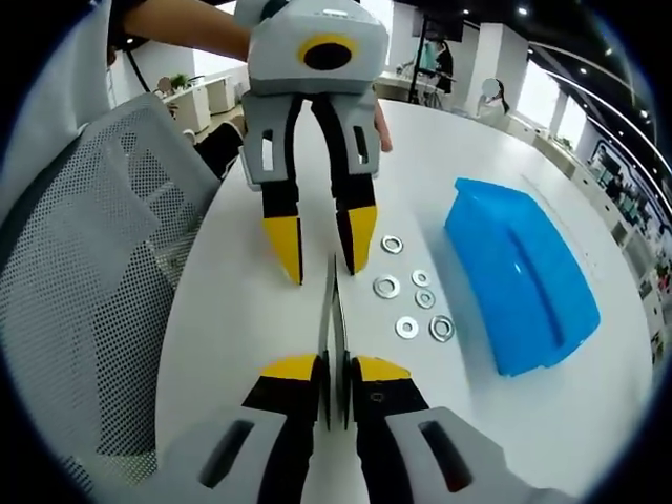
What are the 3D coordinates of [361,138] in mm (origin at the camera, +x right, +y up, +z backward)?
(16, 79, -132)

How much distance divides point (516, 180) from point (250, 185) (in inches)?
18.61

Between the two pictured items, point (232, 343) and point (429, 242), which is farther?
point (429, 242)

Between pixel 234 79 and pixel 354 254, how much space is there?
4.712 meters

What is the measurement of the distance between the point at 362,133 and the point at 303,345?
5.55 inches

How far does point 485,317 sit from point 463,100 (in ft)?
14.939

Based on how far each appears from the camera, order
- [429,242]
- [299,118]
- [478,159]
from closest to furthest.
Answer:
[429,242], [478,159], [299,118]

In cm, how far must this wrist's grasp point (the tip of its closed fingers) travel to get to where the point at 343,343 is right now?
0.9

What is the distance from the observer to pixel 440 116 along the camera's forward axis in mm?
560

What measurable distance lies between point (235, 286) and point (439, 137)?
18.70 inches

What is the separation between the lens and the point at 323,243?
181 mm

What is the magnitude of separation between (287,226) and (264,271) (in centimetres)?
4.8

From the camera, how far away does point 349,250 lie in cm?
15.3

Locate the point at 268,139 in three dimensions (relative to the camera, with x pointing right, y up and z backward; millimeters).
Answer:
(-43, 72, -118)

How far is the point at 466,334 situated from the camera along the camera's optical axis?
0.136m

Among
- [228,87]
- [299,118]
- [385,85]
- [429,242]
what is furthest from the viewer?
[228,87]

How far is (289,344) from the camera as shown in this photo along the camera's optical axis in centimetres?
12.8

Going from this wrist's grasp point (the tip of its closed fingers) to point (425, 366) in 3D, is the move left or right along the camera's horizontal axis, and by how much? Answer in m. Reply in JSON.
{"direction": "right", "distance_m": 0.052}

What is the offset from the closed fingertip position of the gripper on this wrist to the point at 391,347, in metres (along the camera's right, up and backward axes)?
(0.030, 0.005, -0.005)

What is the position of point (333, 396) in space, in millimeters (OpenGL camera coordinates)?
(-2, -80, -109)

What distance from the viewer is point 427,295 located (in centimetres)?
15.5

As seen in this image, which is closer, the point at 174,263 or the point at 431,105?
the point at 174,263

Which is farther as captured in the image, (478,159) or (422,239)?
(478,159)

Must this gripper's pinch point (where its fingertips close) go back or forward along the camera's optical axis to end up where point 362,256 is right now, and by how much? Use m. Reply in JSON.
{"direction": "forward", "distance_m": 0.028}

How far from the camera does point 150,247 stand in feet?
0.549

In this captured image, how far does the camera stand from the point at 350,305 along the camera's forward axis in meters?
0.148

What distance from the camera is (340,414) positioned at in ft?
0.337
